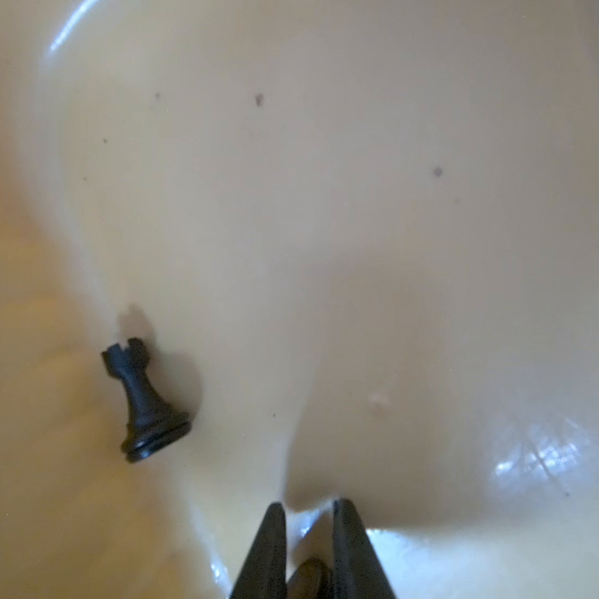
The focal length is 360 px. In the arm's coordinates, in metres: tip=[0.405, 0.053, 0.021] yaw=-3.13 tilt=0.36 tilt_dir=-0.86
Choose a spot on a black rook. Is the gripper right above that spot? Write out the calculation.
Black rook: at (144, 400)
Spot straight below the gripper: (310, 507)
Gap right in the picture ~ -0.043 m
Gap up in the picture ~ 0.028 m
Picture right, in the arm's axes = (cos(yaw), sin(yaw)) = (cos(-3.13), sin(-3.13)) = (-1.000, -0.012)
Picture up, in the arm's axes = (-sin(yaw), cos(yaw)) = (0.012, -1.000)
Move = gap right * picture right + gap up * picture up = -0.043 * (-1.000, -0.012) + 0.028 * (0.012, -1.000) = (0.043, -0.027) m
Target = tip + move = (0.405, 0.053) + (0.043, -0.027) = (0.448, 0.026) m
Distance to move = sqrt(0.043**2 + (-0.027)**2) = 0.051 m
Lined up (within 0.02 m)? 0.051 >= 0.02, so no
